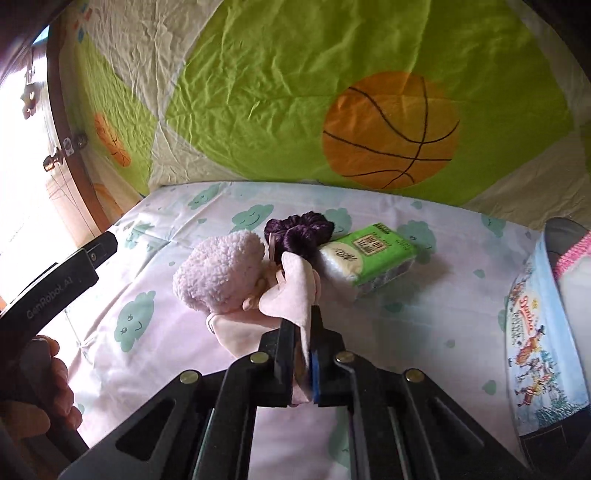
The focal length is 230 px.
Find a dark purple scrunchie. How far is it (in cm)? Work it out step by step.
Location: (298, 235)
Edges: (275, 243), (332, 231)
Apparent size = √((332 − 275)² + (243 − 231)²) = 58 px
Physical size ≈ 4.7 cm
Depth = focal length × physical size ÷ apparent size = 230 × 4.7 ÷ 58 = 18.6 cm
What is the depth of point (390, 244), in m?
0.170
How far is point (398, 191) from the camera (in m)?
0.256
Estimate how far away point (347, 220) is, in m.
0.245
